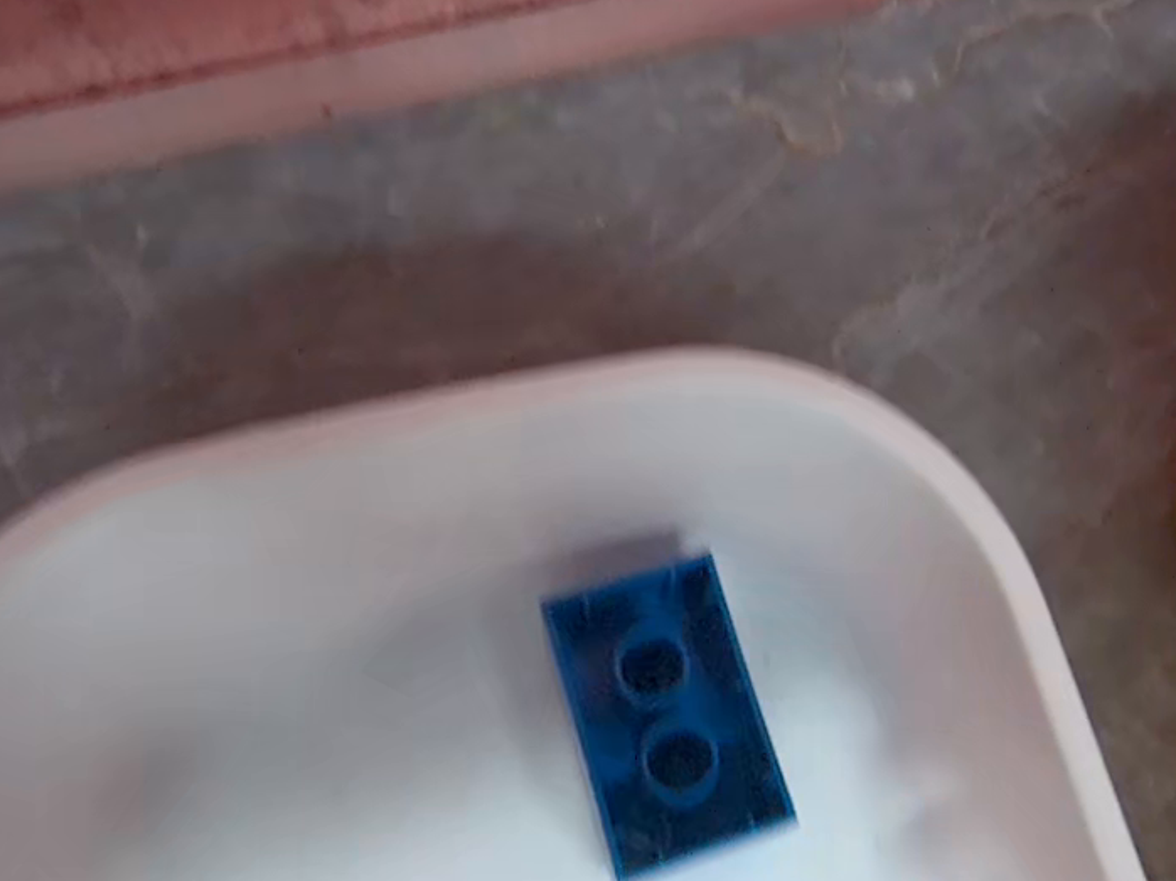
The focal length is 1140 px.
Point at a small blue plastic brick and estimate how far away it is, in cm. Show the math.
Pixel: (674, 743)
Edges: (580, 743), (752, 688)
Size in pixels = √((752 - 580)² + (743 - 688)²) = 181 px
Physical size ≈ 3.1 cm
Depth = focal length × physical size / size in pixels = 1140 × 3.1 / 181 = 19.5 cm
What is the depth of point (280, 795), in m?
0.202
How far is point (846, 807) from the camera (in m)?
0.213
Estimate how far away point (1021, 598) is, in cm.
16.5
